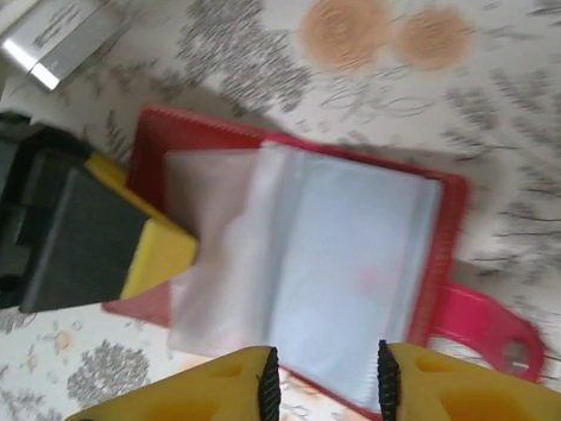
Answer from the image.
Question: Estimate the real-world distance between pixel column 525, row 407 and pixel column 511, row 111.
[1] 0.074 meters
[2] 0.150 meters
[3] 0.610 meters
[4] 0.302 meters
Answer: 2

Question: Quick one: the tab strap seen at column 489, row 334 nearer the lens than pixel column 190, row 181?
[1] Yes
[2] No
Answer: 1

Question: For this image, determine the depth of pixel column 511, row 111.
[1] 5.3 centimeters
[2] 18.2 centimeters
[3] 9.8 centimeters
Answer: 2

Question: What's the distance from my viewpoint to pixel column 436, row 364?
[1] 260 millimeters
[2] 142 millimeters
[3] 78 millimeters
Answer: 3

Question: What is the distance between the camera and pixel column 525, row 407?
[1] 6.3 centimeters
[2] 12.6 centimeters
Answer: 1

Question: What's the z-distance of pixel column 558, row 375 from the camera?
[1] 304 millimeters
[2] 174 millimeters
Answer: 2

